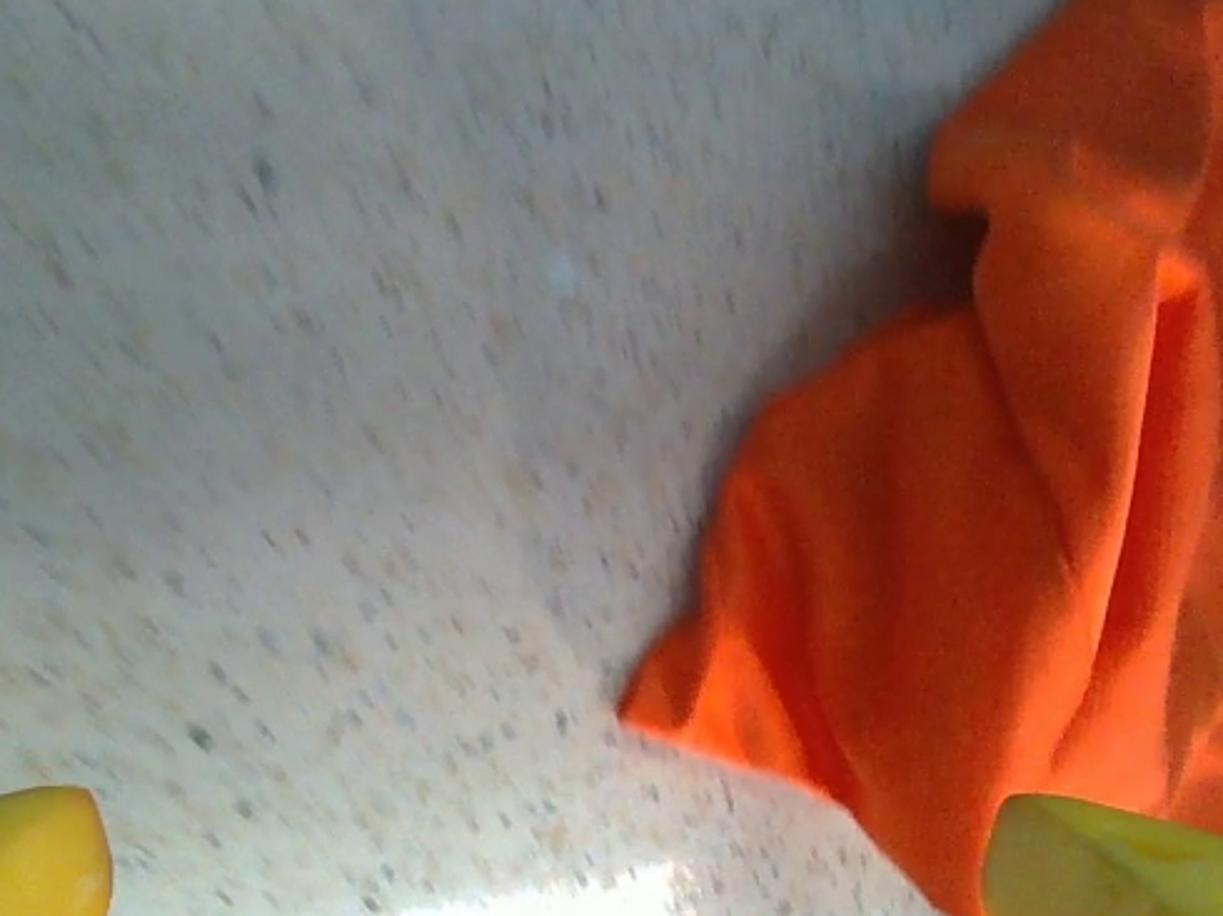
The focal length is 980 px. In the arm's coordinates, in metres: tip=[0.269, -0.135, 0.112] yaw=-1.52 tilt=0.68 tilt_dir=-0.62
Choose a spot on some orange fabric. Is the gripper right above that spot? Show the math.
Orange fabric: at (1014, 552)
Going straight down, the gripper lands at: (309, 689)
Error right in the picture ≈ 0.112 m
Error up in the picture ≈ 0.025 m
Picture right, in the arm's axes = (cos(yaw), sin(yaw)) = (cos(-1.52), sin(-1.52)) = (0.051, -0.999)
Picture up, in the arm's axes = (-sin(yaw), cos(yaw)) = (0.999, 0.051)
Move = error right × picture right + error up × picture up = 0.112 × (0.051, -0.999) + 0.025 × (0.999, 0.051) = (0.031, -0.111) m
Target = tip + move = (0.269, -0.135) + (0.031, -0.111) = (0.300, -0.246) m
Length of the move = √(0.031² + (-0.111)²) = 0.115 m
Lined up (within 0.02 m)? 0.115 ≥ 0.02, so no
